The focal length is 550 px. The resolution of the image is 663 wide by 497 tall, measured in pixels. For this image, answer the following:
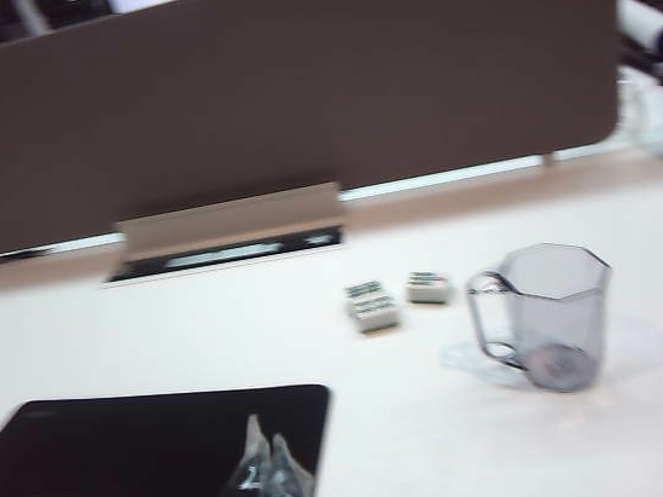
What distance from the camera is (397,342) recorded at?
1.861 ft

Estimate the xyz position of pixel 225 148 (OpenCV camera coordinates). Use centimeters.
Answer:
(-16.2, -15.3, 83.2)

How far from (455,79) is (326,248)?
0.296m

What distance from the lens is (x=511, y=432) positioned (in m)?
0.446

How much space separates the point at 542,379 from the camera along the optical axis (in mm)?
472

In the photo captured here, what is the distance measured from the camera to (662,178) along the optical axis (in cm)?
73.3

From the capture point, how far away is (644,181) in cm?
73.4

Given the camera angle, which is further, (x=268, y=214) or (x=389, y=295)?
(x=268, y=214)

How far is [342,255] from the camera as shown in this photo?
2.441 ft

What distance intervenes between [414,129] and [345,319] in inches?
13.11

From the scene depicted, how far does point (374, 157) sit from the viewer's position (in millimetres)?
833

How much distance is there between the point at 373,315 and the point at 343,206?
12.98 inches

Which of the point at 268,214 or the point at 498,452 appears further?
the point at 268,214

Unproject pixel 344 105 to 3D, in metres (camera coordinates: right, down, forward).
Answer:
(0.019, -0.205, 0.788)

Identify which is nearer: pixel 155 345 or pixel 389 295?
pixel 389 295

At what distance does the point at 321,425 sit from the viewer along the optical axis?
493 mm

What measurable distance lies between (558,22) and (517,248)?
0.308 meters

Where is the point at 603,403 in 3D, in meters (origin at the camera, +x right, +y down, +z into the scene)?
(0.218, 0.124, 0.451)

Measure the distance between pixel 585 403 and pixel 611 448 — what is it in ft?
0.148

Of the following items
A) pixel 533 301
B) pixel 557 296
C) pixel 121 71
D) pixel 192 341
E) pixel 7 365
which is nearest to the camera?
pixel 533 301

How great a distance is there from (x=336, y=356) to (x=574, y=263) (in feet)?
0.810

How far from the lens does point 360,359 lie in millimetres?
557

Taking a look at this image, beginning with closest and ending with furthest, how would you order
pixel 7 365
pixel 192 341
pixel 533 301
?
pixel 533 301 → pixel 192 341 → pixel 7 365
